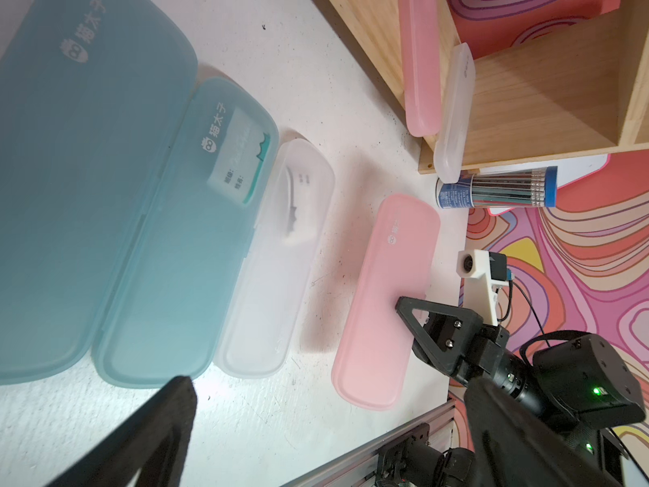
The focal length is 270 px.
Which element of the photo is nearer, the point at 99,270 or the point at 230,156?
the point at 99,270

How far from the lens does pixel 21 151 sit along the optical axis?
139mm

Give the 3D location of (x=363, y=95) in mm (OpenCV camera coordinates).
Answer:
(54, -191, 370)

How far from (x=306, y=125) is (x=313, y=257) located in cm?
13.5

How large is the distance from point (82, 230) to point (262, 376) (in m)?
0.184

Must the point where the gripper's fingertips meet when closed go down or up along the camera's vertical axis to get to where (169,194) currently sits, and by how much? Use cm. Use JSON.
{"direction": "up", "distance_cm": 8.0}

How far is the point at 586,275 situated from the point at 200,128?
827 millimetres

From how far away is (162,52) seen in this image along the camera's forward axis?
0.594 ft

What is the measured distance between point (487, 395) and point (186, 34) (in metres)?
0.274

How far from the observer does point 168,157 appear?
187mm

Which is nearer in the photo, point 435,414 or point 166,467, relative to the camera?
point 166,467

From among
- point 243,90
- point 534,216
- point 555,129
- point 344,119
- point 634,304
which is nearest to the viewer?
point 243,90

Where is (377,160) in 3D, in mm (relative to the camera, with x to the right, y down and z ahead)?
(81, -117, 404)

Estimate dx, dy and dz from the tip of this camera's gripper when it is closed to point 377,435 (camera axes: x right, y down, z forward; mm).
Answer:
(80, 238, 340)

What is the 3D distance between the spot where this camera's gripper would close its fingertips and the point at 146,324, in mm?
148

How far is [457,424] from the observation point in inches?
28.11

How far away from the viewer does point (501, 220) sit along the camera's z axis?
0.753 meters

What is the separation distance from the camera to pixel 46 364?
0.150m

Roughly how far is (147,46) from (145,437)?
20.2 cm

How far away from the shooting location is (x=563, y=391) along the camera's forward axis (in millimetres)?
253

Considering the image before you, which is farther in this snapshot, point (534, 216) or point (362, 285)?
point (534, 216)

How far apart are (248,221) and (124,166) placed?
0.092 meters

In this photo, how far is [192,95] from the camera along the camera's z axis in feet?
0.659

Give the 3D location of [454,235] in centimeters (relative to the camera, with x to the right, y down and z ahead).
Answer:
(32.6, -1.9, 66.5)

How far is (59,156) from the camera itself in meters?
0.148

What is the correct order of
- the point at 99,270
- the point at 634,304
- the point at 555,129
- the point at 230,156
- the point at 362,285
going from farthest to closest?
the point at 634,304
the point at 555,129
the point at 362,285
the point at 230,156
the point at 99,270

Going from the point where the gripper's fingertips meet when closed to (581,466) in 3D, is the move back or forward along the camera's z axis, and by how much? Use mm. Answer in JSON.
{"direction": "back", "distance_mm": 38}
